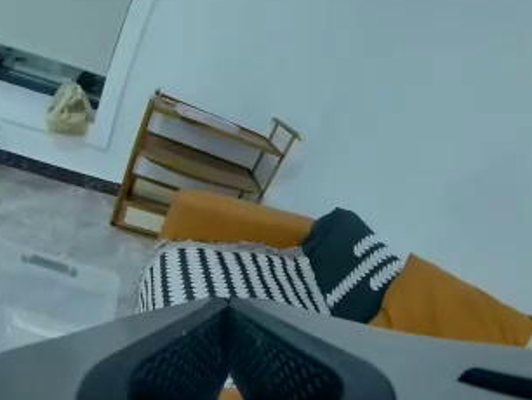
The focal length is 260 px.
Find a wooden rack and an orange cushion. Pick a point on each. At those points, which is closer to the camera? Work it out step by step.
Wooden rack: at (186, 145), depth: about 140.9 cm
Orange cushion: at (425, 300), depth: about 52.0 cm
Comparison: 52.0 < 140.9
Closer to the camera: orange cushion
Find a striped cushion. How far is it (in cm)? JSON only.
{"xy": [181, 272], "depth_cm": 72.0}
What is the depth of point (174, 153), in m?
1.25
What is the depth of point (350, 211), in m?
0.98
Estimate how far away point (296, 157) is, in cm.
141.5
